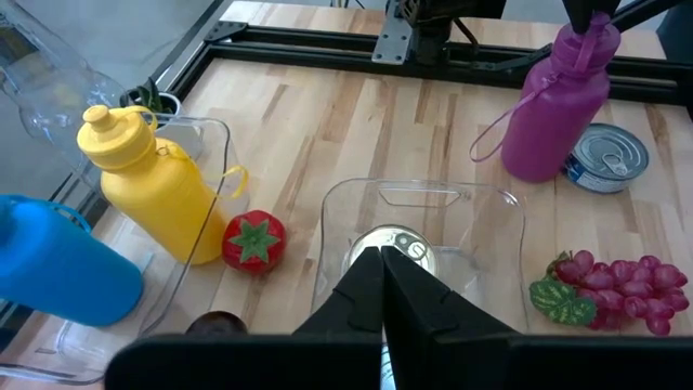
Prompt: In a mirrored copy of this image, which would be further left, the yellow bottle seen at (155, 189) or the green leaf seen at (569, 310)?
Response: The green leaf

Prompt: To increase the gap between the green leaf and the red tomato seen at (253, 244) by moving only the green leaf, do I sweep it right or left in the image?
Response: Right

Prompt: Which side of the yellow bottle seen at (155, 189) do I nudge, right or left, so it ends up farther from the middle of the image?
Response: Right

